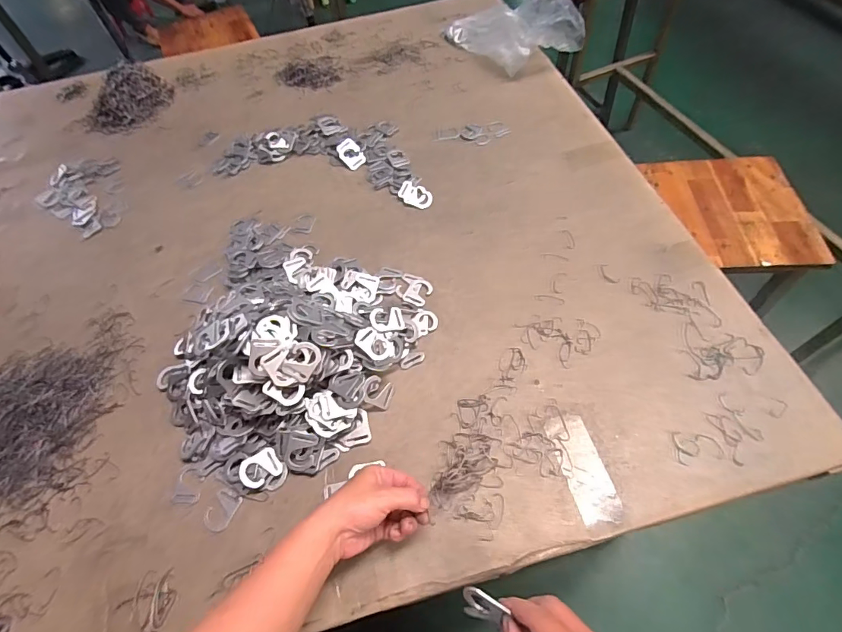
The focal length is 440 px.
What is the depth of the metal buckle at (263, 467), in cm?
51.5
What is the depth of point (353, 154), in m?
0.805
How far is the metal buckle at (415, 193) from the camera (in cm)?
75.0
